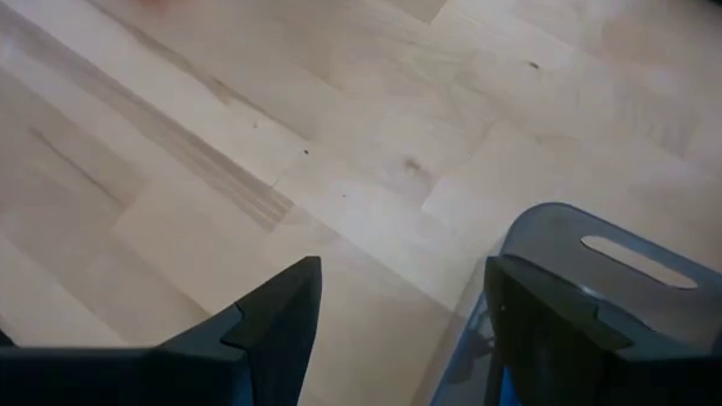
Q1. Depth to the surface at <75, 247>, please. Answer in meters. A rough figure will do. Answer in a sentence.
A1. The picture puts the surface at <75, 247> at a depth of 0.28 meters.

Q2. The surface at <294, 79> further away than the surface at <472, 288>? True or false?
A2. True

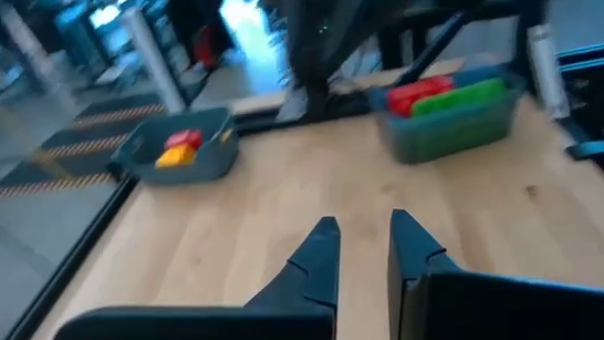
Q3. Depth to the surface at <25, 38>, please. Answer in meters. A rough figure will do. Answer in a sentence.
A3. The picture puts the surface at <25, 38> at a depth of 3.48 meters.

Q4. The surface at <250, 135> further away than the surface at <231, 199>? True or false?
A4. True

